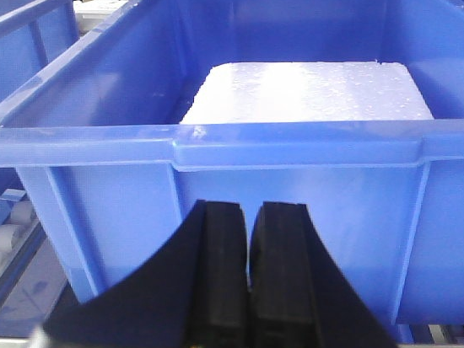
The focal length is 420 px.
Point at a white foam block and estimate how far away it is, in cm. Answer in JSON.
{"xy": [305, 90], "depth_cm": 46.0}
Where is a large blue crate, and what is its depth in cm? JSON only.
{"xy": [255, 149], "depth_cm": 20.4}
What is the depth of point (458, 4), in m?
0.393
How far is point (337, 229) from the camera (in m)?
0.256
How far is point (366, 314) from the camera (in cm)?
7.6
